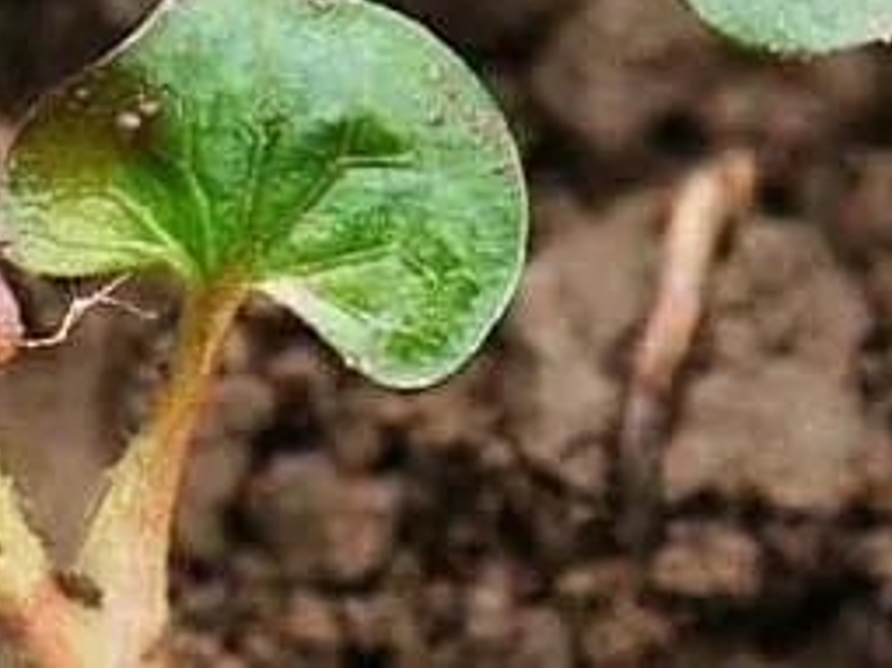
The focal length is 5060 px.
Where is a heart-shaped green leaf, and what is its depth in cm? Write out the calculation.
Location: (285, 173)
Edge pixels: (26, 117), (522, 222)
Span in pixels = √((522 - 26)² + (222 - 117)²) = 507 px
Real span ≈ 3.6 cm
Depth = focal length × real span / span in pixels = 5060 × 3.6 / 507 = 35.9 cm
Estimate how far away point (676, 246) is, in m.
0.43
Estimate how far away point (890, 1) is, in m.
0.37
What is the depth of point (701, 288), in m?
0.43
